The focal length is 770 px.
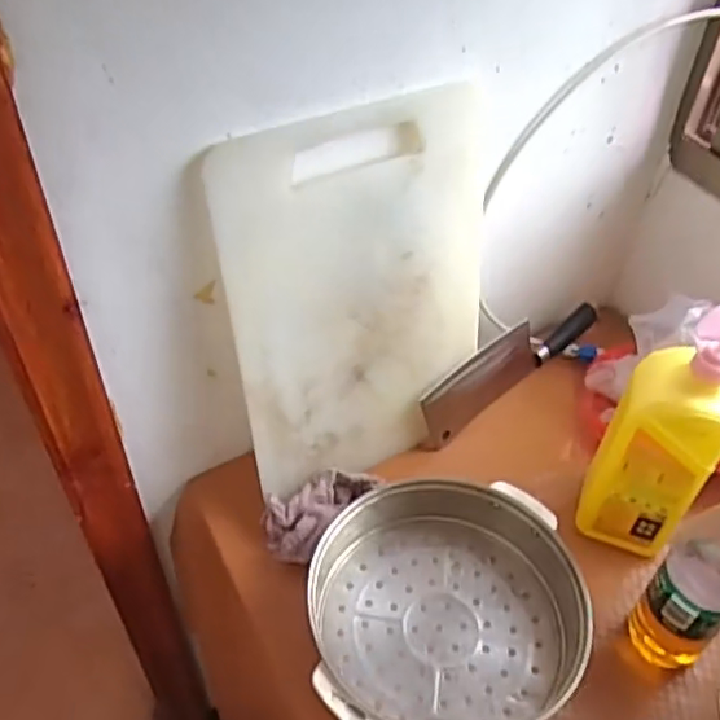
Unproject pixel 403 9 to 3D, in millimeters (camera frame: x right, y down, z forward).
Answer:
(33, -265, 580)

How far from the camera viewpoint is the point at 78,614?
1445 mm

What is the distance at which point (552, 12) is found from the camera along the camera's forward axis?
25.44 inches

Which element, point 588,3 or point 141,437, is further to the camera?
point 141,437

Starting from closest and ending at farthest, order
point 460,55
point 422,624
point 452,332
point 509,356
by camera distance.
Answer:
1. point 460,55
2. point 422,624
3. point 452,332
4. point 509,356

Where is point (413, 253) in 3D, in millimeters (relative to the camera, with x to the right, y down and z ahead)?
(49, -97, 693)

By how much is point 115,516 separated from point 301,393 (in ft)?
0.732

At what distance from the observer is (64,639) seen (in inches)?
55.62

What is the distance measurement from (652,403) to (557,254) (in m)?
0.297

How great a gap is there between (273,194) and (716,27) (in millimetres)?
484

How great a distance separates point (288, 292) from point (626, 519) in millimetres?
381

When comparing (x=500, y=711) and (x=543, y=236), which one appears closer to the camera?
(x=500, y=711)

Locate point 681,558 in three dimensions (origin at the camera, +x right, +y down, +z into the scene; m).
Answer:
(0.256, 0.158, 0.609)

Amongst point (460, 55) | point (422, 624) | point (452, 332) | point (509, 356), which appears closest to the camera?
point (460, 55)

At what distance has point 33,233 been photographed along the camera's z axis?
506 mm

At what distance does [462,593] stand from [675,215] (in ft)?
1.594

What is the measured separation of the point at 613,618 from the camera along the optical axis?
2.318 ft

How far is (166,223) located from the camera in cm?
58.9

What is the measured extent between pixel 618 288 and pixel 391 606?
517mm

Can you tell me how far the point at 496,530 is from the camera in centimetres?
76.1

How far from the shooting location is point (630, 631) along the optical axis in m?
0.696

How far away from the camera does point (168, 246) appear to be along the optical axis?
606 millimetres
